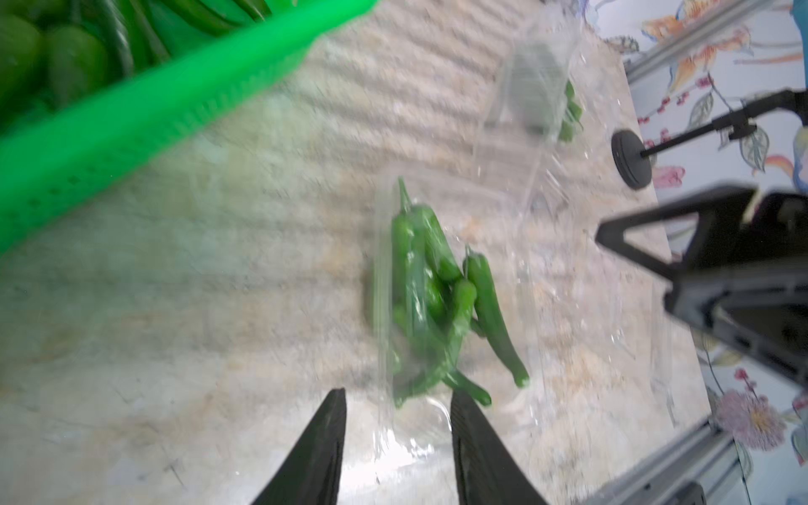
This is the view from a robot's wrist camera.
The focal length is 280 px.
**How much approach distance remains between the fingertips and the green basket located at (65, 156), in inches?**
Close to 1.1 inches.

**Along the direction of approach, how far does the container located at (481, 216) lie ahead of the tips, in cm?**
Around 22.6 centimeters to go.

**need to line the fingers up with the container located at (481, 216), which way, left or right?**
I'm going with right.

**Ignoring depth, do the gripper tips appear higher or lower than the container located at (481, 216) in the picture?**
The gripper tips are lower in the picture.

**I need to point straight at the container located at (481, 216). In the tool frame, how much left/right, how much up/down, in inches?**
Shift 3.5 inches right and 0.9 inches down.

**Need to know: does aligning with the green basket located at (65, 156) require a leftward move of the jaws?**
yes

